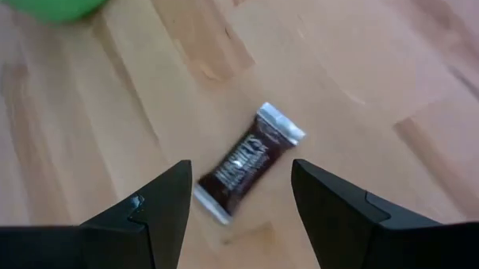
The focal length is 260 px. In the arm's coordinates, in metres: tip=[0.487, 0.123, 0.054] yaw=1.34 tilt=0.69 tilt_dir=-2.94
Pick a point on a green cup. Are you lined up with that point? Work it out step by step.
Green cup: at (55, 4)
Where the gripper would land, going straight down: (270, 181)
Gap right in the image ≈ -0.154 m
Gap up in the image ≈ 0.134 m
Image right, in the arm's axes = (cos(yaw), sin(yaw)) = (cos(1.34), sin(1.34)) = (0.229, 0.973)
Image up, in the arm's axes = (-sin(yaw), cos(yaw)) = (-0.973, 0.229)
Move = gap right · image right + gap up · image up = -0.154 · (0.229, 0.973) + 0.134 · (-0.973, 0.229) = (-0.166, -0.119) m
New position = tip + move = (0.487, 0.123) + (-0.166, -0.119) = (0.321, 0.004) m
Length of the move = √((-0.166)² + (-0.119)²) = 0.204 m
Lined up (within 0.02 m)? 0.204 ≥ 0.02, so no
